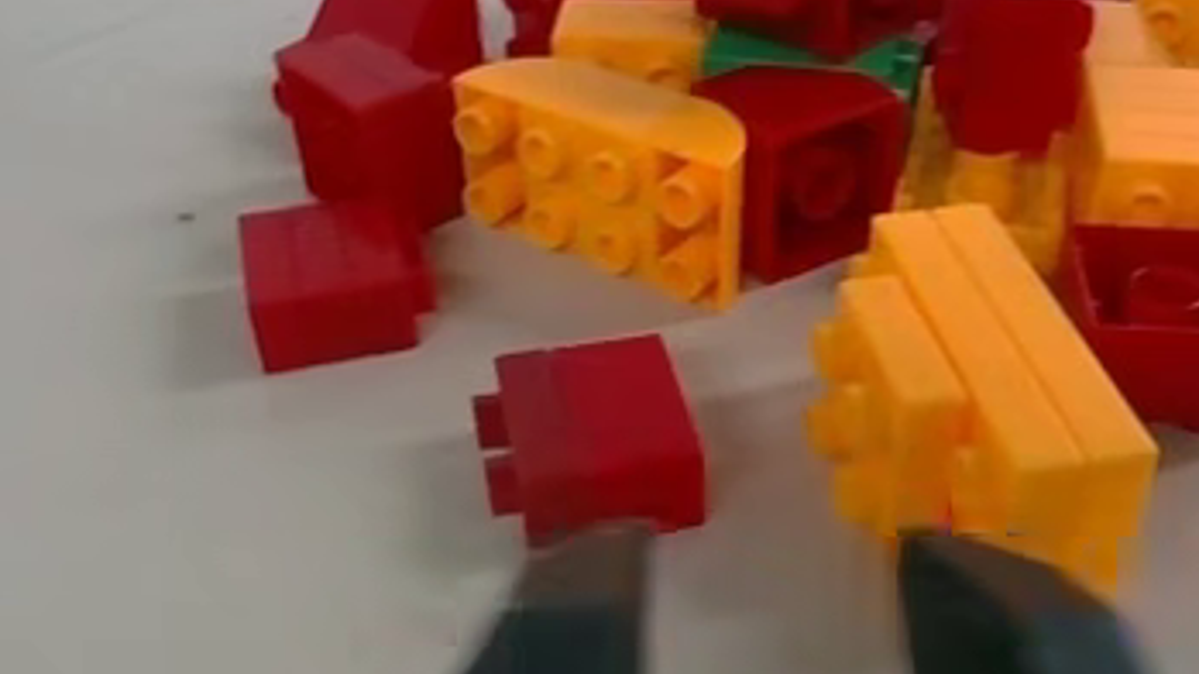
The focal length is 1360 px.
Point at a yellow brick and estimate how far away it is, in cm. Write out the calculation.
Position in the image: (613, 170)
Endpoints: (574, 252), (631, 80)
Span in the image = sqrt((631 - 574)^2 + (252 - 80)^2) = 181 px
Real span: about 3.5 cm
Depth = focal length * real span / span in the image = 1360 * 3.5 / 181 = 26.3 cm
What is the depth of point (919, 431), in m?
0.186
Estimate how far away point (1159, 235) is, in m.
0.220
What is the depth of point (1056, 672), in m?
0.071
